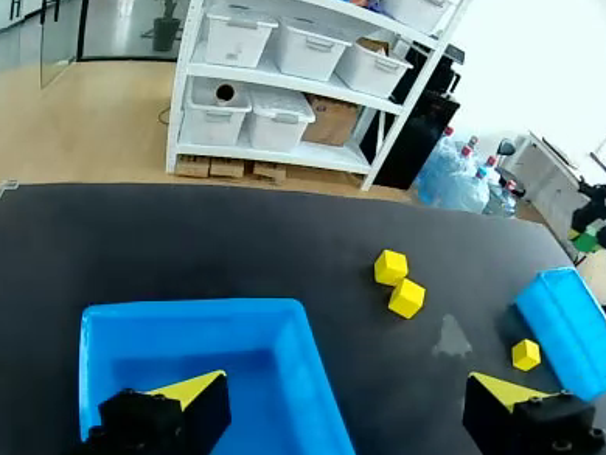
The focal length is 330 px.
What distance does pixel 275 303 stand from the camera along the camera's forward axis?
0.246 metres

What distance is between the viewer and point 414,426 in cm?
26.3

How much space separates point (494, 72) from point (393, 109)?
3.991ft

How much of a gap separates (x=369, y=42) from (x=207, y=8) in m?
0.787

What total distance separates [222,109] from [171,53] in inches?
67.32

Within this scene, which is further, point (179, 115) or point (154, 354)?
point (179, 115)

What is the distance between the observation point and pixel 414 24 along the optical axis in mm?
1252

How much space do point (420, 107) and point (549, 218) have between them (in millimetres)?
2073

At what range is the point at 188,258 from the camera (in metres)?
0.336

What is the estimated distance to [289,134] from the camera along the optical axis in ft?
5.154

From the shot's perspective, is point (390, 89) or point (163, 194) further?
point (390, 89)

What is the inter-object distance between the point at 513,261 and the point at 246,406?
22.11 inches

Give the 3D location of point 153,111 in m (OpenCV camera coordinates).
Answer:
(-1.003, -0.777, 1.911)

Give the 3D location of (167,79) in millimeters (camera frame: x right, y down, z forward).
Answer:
(-1115, -1192, 2286)

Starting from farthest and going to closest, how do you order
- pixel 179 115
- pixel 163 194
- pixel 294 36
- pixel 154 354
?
pixel 179 115 → pixel 294 36 → pixel 163 194 → pixel 154 354

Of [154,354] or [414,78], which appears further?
[414,78]

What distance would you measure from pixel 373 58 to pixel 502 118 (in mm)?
1631

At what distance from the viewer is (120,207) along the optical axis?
1.164 ft

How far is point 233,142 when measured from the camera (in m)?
1.539

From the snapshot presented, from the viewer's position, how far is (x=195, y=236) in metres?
0.359

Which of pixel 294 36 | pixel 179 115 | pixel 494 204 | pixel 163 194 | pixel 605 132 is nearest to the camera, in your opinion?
pixel 163 194

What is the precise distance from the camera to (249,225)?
0.397 metres

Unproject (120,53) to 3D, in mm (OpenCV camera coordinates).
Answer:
(-1683, -1582, 2311)
